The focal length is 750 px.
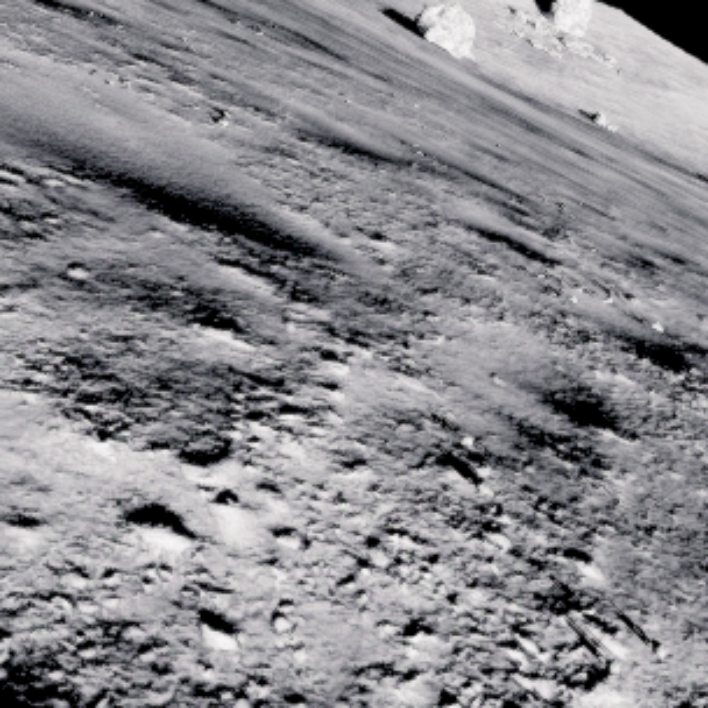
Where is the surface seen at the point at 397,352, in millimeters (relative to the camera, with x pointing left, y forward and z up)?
(-105, 2195, 3)

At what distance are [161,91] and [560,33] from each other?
212ft

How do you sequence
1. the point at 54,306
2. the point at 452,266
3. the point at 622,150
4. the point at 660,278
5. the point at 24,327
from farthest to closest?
the point at 622,150, the point at 660,278, the point at 452,266, the point at 54,306, the point at 24,327

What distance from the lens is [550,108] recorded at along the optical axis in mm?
38906

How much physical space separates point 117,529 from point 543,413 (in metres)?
1.52

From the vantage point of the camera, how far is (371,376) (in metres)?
1.97

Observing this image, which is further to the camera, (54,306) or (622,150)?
(622,150)

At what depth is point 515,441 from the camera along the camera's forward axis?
206 cm

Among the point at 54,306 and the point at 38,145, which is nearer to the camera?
the point at 54,306

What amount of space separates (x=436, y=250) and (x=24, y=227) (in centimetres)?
208

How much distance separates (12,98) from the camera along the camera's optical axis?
250 cm

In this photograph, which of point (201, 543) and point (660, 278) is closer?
point (201, 543)

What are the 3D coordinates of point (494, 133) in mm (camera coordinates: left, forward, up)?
(-1855, 11022, 3079)

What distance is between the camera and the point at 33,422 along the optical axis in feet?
4.04

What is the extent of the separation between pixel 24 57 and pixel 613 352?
2.81m

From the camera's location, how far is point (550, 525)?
1.76m

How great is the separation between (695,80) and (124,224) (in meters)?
78.6

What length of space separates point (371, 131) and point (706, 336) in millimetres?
2641

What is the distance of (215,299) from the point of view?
1.91 m

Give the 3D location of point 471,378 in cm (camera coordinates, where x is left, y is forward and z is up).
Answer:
(-33, 230, -7)

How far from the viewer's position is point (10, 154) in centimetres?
206

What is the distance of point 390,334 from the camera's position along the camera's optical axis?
229cm

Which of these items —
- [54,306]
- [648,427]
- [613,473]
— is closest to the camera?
[54,306]
